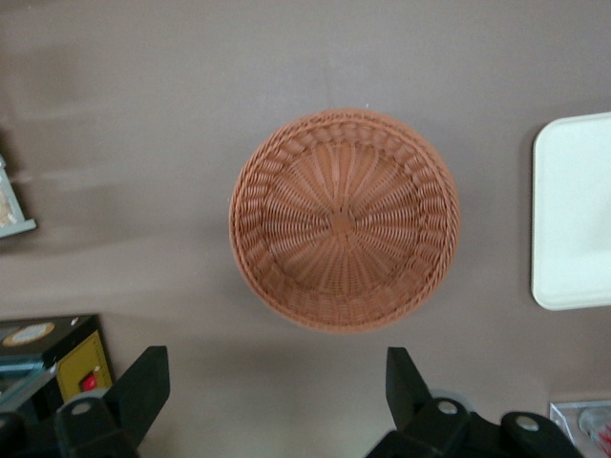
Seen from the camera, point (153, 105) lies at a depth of 49.9 cm.
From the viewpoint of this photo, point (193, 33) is 47.5 cm away.
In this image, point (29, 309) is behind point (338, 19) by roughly 12.6 cm.
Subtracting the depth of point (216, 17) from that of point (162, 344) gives 12.2 cm.
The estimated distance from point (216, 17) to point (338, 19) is 15.5 cm.
